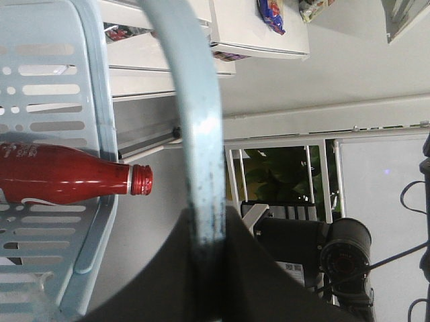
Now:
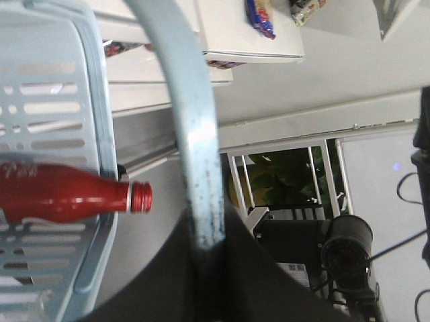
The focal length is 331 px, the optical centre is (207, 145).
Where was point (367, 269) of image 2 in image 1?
[365, 274]
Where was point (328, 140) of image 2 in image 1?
[327, 140]
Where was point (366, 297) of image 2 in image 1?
[360, 302]
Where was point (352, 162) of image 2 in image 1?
[348, 163]
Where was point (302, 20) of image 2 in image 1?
[310, 17]
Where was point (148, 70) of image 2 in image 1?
[152, 57]
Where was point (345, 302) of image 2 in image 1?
[339, 306]
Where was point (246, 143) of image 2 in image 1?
[244, 137]
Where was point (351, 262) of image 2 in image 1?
[347, 265]
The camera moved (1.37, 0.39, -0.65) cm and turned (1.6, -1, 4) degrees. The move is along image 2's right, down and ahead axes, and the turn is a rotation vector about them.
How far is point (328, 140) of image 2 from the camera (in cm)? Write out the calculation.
Same point in image 1: (327, 140)
Lens distortion: small
Without the rotation = (327, 140) rotated by (-1.6, 1, -4) degrees = (333, 141)
Parallax in x = 333 - 328 = 5 px, too small to triangulate
Depth by eye ≈ 121.8 cm
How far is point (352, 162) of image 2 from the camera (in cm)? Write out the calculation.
Same point in image 1: (348, 163)
Lens distortion: small
Without the rotation = (348, 163) rotated by (-1.6, 1, -4) degrees = (356, 162)
Parallax in x = 356 - 352 = 4 px, too small to triangulate
Depth by eye ≈ 118.8 cm
